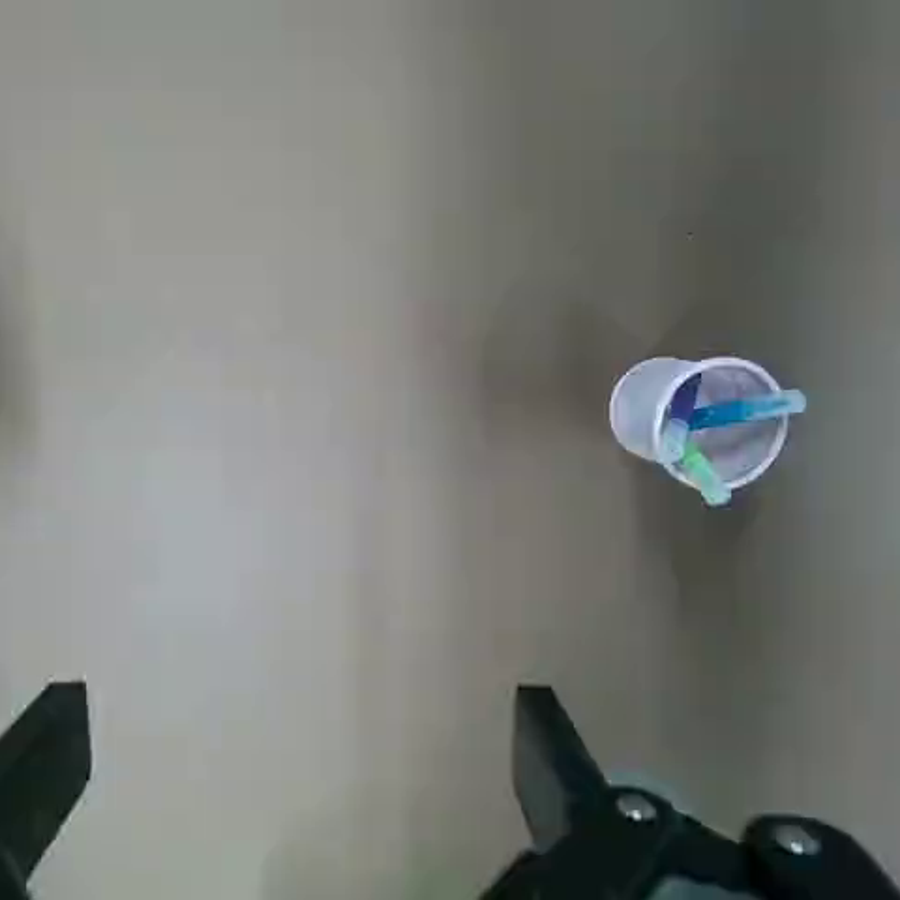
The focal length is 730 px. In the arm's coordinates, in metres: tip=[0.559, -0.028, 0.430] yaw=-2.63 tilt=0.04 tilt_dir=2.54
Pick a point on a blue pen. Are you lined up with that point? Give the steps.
Blue pen: at (780, 404)
Going straight down, the gripper lands at: (334, 437)
Offset right in the picture: about 0.298 m
Offset up in the picture: about 0.036 m
Picture right, in the arm's axes = (cos(yaw), sin(yaw)) = (cos(-2.63), sin(-2.63)) = (-0.872, -0.490)
Picture up, in the arm's axes = (-sin(yaw), cos(yaw)) = (0.490, -0.872)
Move = offset right * picture right + offset up * picture up = 0.298 * (-0.872, -0.490) + 0.036 * (0.490, -0.872) = (-0.242, -0.177) m
New position = tip + move = (0.559, -0.028) + (-0.242, -0.177) = (0.317, -0.205) m
Length of the move = sqrt((-0.242)^2 + (-0.177)^2) = 0.300 m
Lined up (within 0.02 m)? 0.300 >= 0.02, so no
